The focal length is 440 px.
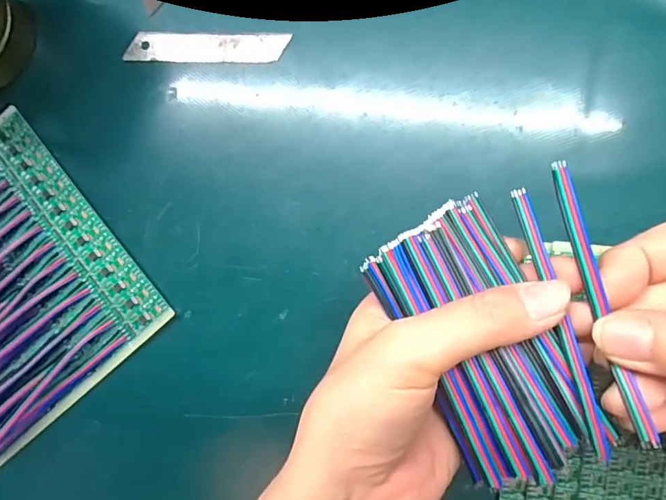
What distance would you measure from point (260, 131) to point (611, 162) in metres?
0.20

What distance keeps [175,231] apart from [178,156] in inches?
1.75

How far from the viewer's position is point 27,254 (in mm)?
257

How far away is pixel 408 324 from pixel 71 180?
0.22 meters

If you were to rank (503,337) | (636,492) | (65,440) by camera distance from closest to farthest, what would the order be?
(503,337)
(636,492)
(65,440)

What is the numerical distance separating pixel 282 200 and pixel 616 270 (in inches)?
6.45

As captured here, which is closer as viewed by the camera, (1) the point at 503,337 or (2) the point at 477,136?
(1) the point at 503,337

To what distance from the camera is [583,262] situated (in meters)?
0.16

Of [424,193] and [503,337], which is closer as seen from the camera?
[503,337]

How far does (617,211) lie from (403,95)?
0.13m

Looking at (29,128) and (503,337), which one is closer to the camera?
(503,337)

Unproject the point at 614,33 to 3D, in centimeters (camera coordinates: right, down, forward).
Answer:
(15.3, -11.8, 24.5)

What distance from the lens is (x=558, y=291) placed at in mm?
161

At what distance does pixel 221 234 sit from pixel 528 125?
183 millimetres

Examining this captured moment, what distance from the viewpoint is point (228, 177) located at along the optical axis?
257 millimetres

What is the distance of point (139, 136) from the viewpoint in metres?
0.26

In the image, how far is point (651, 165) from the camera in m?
0.24

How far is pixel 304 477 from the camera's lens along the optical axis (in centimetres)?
15.8

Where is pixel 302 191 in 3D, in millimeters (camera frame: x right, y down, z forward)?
(-18, -33, 252)

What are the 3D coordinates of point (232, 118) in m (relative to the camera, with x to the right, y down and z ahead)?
(-0.059, -0.076, 0.256)

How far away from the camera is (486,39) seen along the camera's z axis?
0.819 feet

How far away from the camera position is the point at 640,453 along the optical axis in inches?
8.75

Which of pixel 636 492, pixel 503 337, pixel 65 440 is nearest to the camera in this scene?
pixel 503 337
